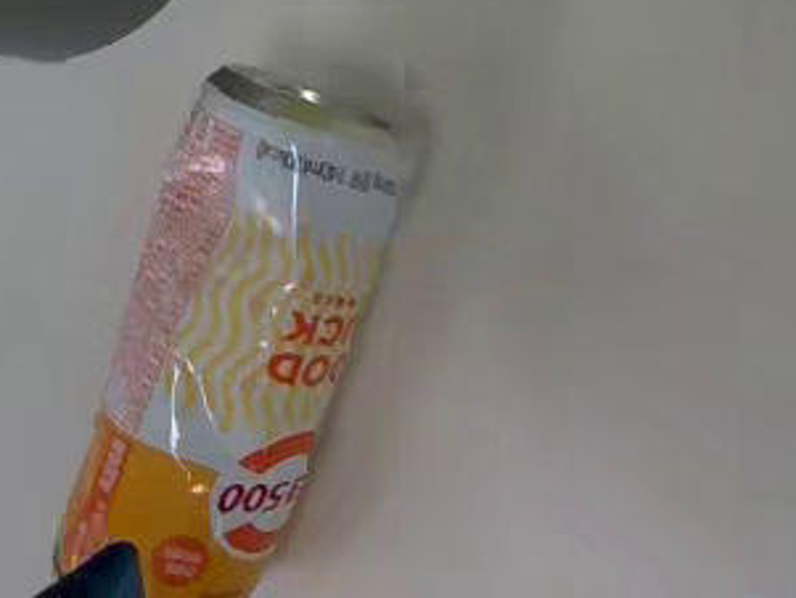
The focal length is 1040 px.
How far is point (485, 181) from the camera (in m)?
0.26
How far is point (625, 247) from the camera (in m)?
0.24
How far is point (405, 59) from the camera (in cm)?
26.7
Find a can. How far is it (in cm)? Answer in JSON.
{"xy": [265, 244], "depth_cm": 22.9}
